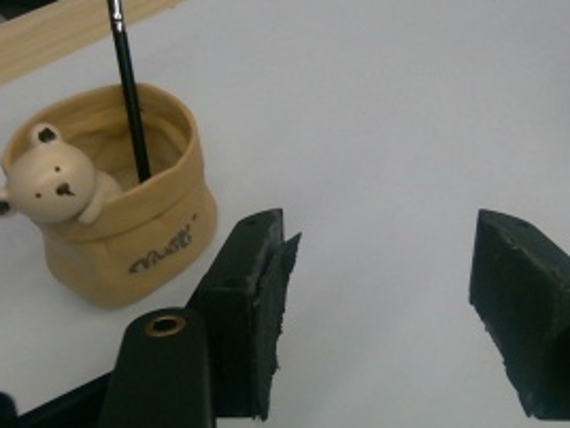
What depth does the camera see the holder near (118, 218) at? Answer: 0.192 m
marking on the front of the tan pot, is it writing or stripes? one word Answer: Writing
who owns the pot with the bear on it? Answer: Can't tell from the photo.
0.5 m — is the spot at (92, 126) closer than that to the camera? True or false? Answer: True
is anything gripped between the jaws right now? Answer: No, the jaws are empty.
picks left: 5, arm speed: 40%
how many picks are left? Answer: 5 picks left
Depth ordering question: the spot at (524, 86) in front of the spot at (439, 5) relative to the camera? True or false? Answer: True
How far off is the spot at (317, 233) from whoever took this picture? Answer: 0.274 m
